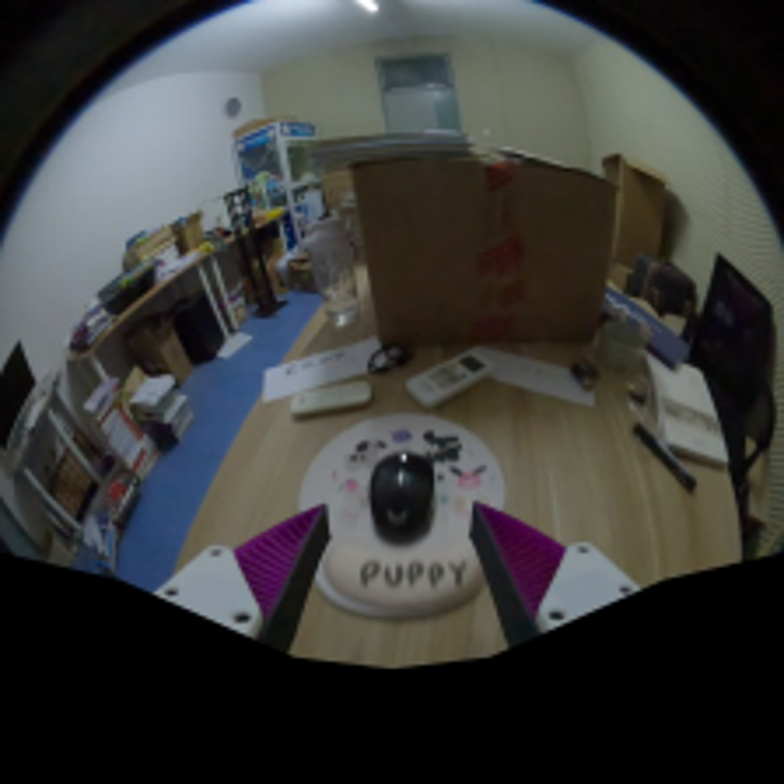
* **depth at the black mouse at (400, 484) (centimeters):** 28.7
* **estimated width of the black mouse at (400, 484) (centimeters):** 5.8
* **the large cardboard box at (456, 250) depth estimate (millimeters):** 407
